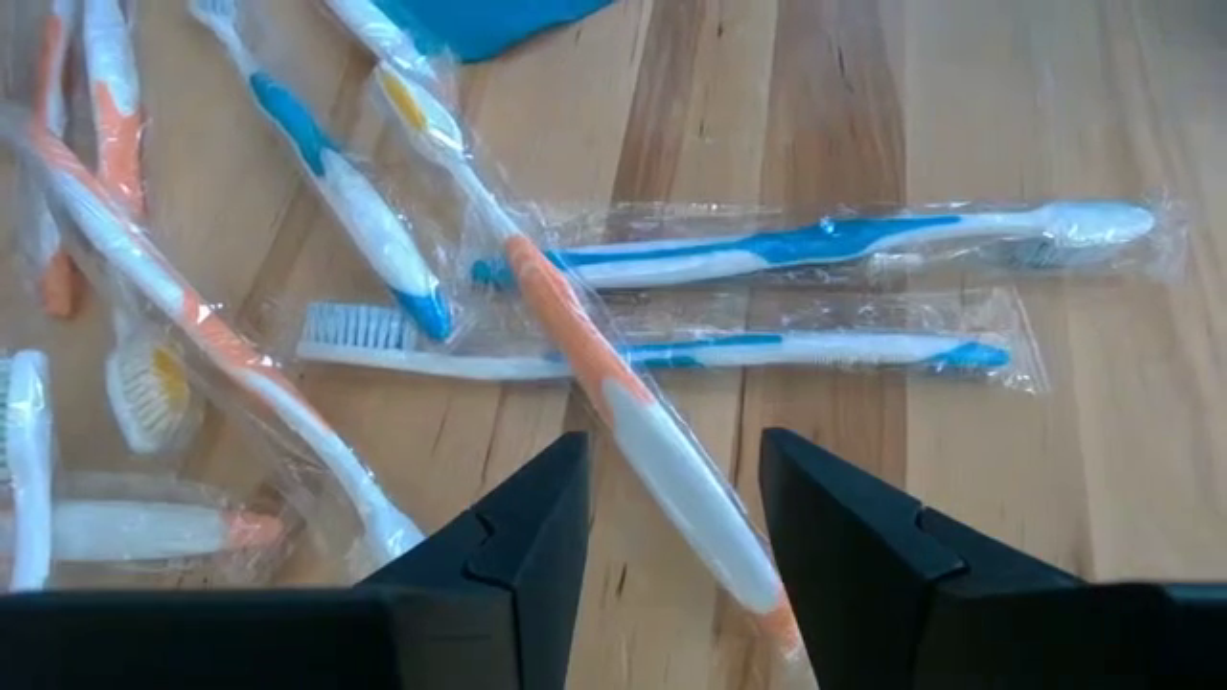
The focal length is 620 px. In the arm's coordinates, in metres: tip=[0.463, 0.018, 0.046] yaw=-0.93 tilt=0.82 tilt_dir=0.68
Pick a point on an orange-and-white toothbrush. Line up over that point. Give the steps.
Orange-and-white toothbrush: at (614, 393)
Going straight down, the gripper lands at: (678, 497)
Offset right in the image ≈ -0.014 m
Offset up in the image ≈ 0.023 m
Image right, in the arm's axes = (cos(yaw), sin(yaw)) = (cos(-0.93), sin(-0.93)) = (0.598, -0.802)
Image up, in the arm's axes = (-sin(yaw), cos(yaw)) = (0.802, 0.598)
Move = offset right * image right + offset up * image up = -0.014 * (0.598, -0.802) + 0.023 * (0.802, 0.598) = (0.010, 0.025) m
Goal = tip + move = (0.463, 0.018) + (0.010, 0.025) = (0.473, 0.043) m
Length of the move = sqrt(0.010^2 + 0.025^2) = 0.027 m
Lined up before moving (within 0.02 m)? 0.027 >= 0.02, so no
